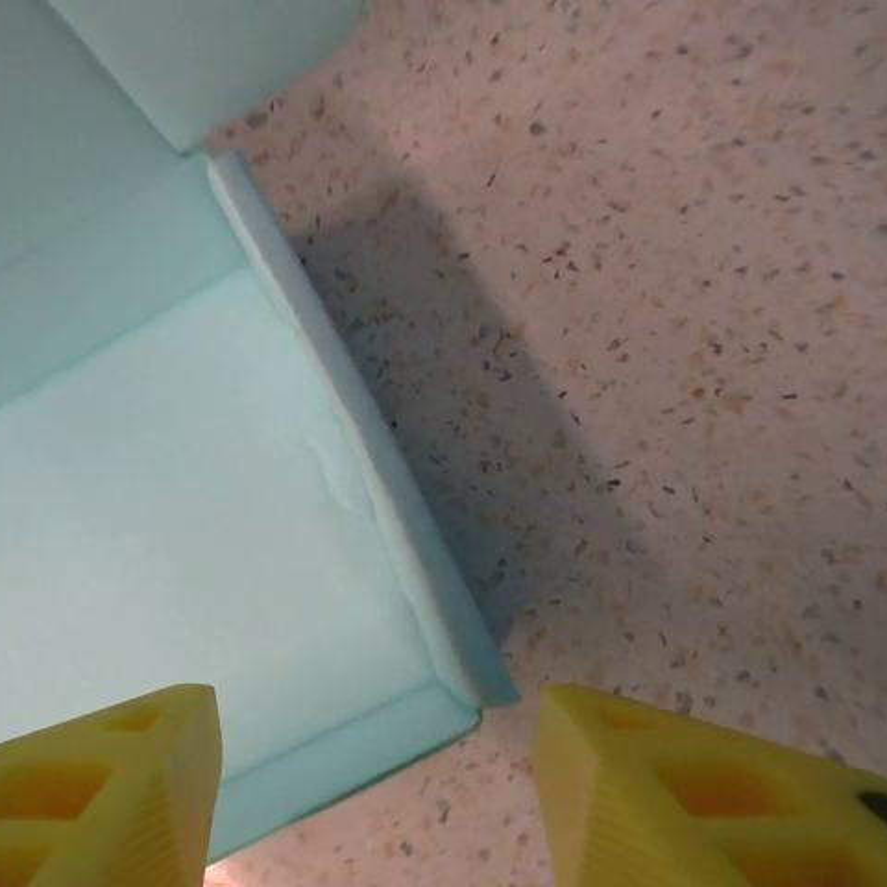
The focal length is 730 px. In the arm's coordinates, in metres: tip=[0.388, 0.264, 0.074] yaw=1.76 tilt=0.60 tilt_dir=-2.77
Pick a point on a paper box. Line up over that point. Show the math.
Paper box: pixel (104, 518)
Where the gripper would land: (409, 655)
Error right in the picture ≈ -0.067 m
Error up in the picture ≈ 0.029 m
Picture right, in the arm's axes = (cos(yaw), sin(yaw)) = (cos(1.76), sin(1.76)) = (-0.188, 0.982)
Picture up, in the arm's axes = (-sin(yaw), cos(yaw)) = (-0.982, -0.188)
Move = error right * picture right + error up * picture up = -0.067 * (-0.188, 0.982) + 0.029 * (-0.982, -0.188) = (-0.016, -0.071) m
New position = tip + move = (0.388, 0.264) + (-0.016, -0.071) = (0.372, 0.193) m
Length of the move = sqrt((-0.016)^2 + (-0.071)^2) = 0.073 m
Lined up already (within 0.02 m)? 0.073 >= 0.02, so no
